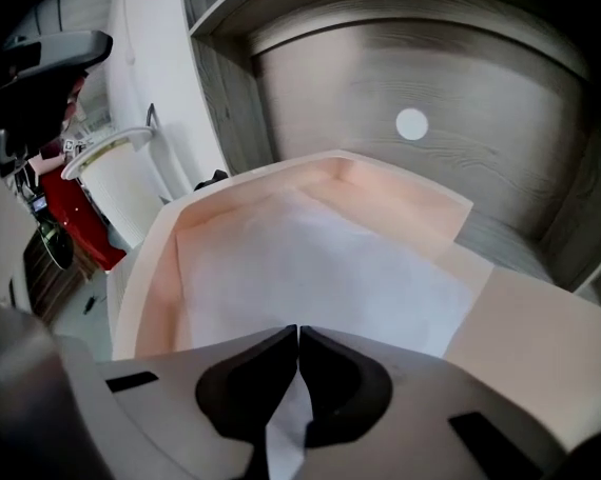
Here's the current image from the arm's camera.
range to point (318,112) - 10.1 inches
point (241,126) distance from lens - 11.5 inches
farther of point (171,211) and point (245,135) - point (245,135)
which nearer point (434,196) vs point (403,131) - point (434,196)
